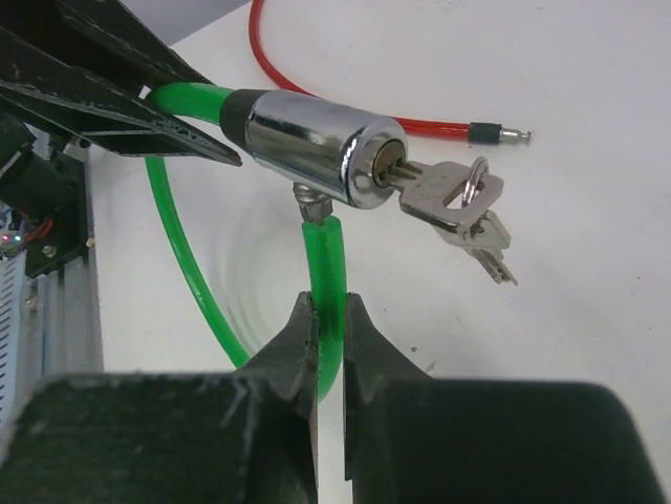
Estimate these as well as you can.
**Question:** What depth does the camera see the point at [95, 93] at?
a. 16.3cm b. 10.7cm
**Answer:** a

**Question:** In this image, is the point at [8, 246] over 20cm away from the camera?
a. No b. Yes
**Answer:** b

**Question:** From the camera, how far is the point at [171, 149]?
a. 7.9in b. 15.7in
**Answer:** a

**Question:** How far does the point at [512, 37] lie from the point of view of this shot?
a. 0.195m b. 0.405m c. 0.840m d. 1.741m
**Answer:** b

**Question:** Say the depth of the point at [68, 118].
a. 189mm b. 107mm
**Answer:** a

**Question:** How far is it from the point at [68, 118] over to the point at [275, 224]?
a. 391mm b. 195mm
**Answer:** b

